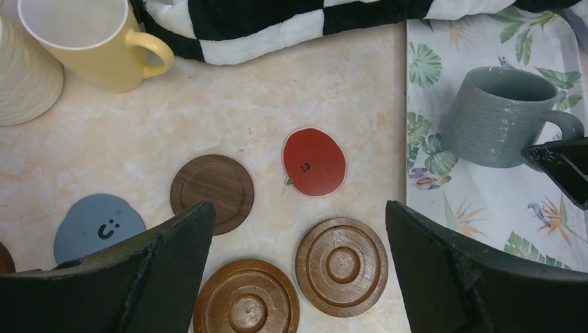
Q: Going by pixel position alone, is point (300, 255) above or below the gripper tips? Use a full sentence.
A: Point (300, 255) appears below the gripper tips in the shot.
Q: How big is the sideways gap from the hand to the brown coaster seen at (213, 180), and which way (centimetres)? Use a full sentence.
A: The horizontal offset in the image from the tool tip to the brown coaster seen at (213, 180) is 9.6 cm left.
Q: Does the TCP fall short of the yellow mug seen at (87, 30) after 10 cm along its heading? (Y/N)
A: Y
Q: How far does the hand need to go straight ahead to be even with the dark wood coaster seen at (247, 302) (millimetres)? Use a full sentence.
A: Counting only the direction the gripper points, the dark wood coaster seen at (247, 302) is ahead of the jaw tips by 12 mm.
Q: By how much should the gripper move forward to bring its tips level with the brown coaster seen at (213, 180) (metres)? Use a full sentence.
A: Along where the gripper points, the separation between its tips and the brown coaster seen at (213, 180) is 0.123 m.
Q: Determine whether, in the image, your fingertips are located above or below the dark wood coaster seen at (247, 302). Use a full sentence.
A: In the image, the fingertips are above the dark wood coaster seen at (247, 302).
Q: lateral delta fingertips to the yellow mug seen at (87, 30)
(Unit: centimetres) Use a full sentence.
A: I need to move sideways to line up with the yellow mug seen at (87, 30), and the move is 21.2 cm left.
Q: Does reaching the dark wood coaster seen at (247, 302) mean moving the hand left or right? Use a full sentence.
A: Horizontally, the dark wood coaster seen at (247, 302) is offset from the gripper to the left.
